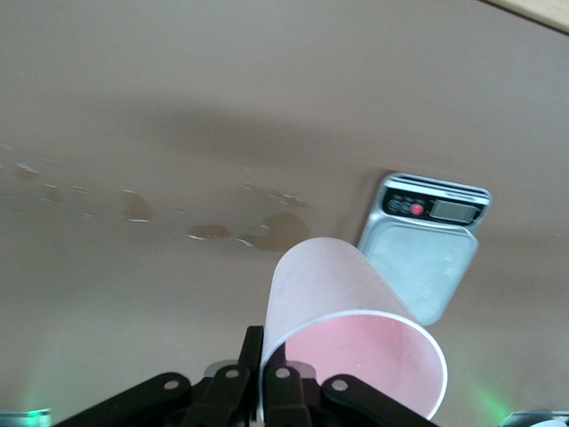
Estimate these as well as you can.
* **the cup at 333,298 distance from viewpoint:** 13 centimetres
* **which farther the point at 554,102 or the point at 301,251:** the point at 554,102
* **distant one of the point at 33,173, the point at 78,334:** the point at 78,334
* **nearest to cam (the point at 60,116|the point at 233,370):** the point at 233,370
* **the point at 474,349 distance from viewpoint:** 58 centimetres
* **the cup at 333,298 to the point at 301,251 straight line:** 6 centimetres
